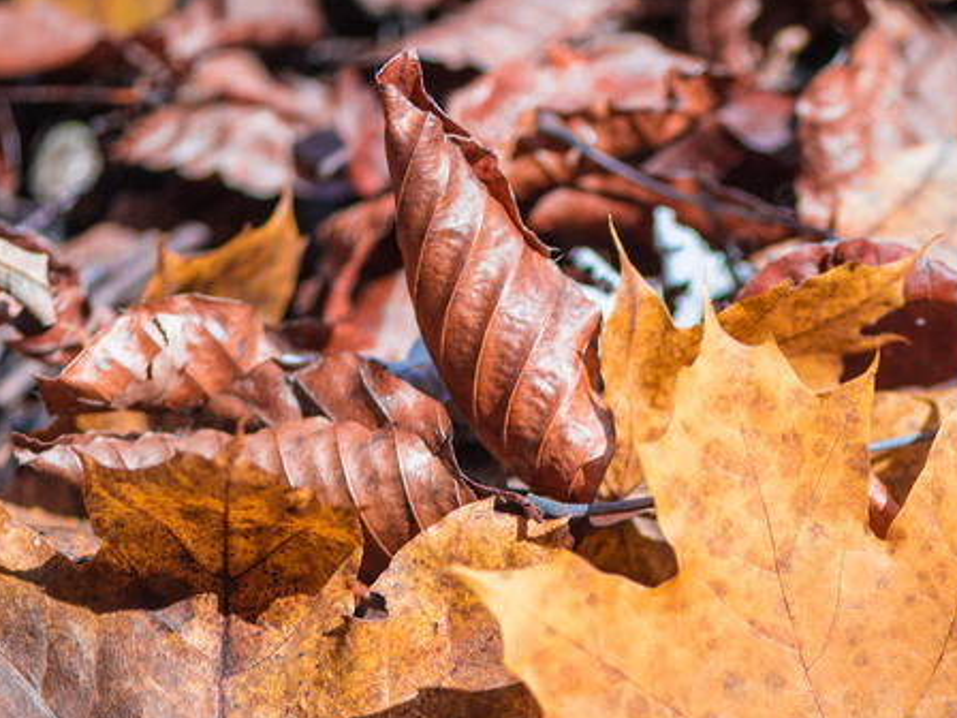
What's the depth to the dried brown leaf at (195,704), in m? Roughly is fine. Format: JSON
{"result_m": 0.21}

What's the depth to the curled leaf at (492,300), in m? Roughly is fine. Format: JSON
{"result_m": 0.22}

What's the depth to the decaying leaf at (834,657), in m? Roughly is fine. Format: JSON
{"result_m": 0.20}

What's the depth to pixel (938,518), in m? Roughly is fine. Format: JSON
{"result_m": 0.20}

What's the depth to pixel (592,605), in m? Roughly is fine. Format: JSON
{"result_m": 0.18}

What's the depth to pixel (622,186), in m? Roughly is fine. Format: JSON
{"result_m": 0.28}

